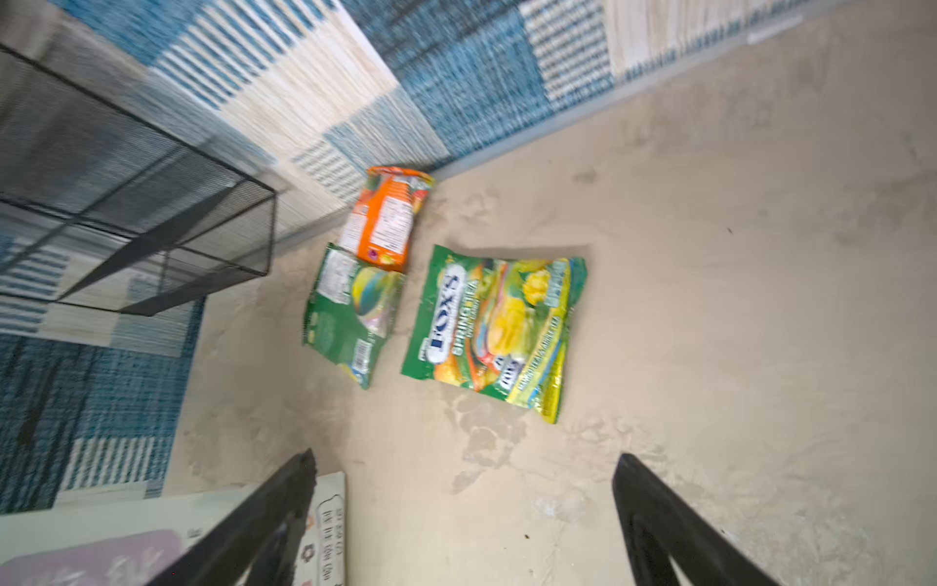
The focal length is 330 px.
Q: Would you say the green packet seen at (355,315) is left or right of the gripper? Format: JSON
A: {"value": "left"}
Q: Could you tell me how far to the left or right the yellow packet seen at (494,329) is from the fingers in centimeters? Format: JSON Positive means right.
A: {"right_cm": 3.1}
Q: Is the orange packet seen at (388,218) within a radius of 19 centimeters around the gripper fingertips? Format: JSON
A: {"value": false}
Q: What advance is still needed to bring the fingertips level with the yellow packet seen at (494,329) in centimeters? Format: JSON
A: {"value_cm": 19.3}
